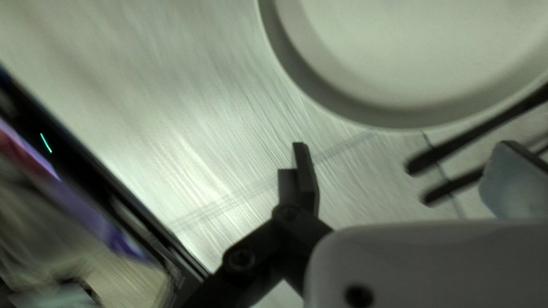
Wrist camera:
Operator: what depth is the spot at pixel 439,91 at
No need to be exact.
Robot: 27 centimetres
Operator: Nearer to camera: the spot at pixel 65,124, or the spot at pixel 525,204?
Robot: the spot at pixel 525,204
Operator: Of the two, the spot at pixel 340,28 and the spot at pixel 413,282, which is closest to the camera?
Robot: the spot at pixel 413,282
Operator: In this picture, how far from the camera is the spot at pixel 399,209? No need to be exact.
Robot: 33 centimetres
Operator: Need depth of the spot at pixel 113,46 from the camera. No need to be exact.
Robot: 28 centimetres
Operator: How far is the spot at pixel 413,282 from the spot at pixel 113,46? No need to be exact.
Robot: 30 centimetres
